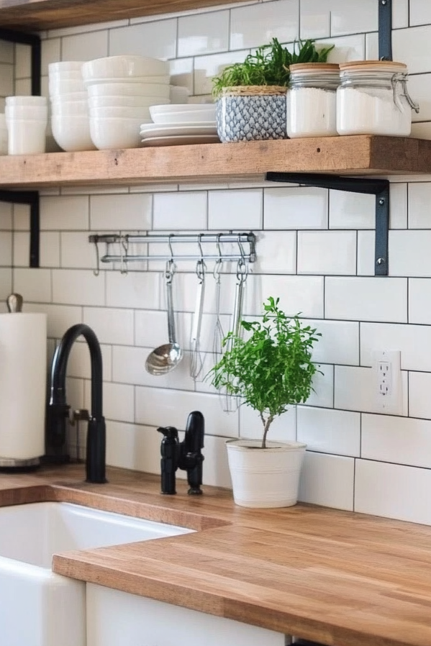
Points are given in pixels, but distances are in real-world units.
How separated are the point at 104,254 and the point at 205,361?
17.5 inches

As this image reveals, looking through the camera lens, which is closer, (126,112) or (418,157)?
(418,157)

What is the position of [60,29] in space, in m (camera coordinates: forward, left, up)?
(3.13, 0.41, 0.77)

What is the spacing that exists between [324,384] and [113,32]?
107 centimetres

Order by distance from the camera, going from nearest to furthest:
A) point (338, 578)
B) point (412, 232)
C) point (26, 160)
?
point (338, 578) → point (412, 232) → point (26, 160)

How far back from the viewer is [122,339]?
2.97 metres

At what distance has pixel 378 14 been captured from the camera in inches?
93.9

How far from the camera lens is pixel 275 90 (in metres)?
2.27

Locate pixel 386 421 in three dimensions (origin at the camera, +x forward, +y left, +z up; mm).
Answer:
(2402, -337, -195)

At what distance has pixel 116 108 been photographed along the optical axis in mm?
2598

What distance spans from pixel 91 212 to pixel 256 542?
3.88 feet

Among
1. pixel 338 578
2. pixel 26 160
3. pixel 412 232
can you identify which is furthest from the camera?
pixel 26 160

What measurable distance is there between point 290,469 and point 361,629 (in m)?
0.83

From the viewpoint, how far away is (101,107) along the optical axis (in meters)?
2.61

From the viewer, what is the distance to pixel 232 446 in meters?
2.49

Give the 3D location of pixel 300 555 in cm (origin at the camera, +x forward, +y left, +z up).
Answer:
(206, -14, -39)

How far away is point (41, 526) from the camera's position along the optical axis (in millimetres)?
2789

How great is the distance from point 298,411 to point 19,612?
785mm

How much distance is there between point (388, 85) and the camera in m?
2.14

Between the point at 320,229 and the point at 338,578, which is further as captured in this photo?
the point at 320,229

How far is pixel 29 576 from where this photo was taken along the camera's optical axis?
6.73 feet

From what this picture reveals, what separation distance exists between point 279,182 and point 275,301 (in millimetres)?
348
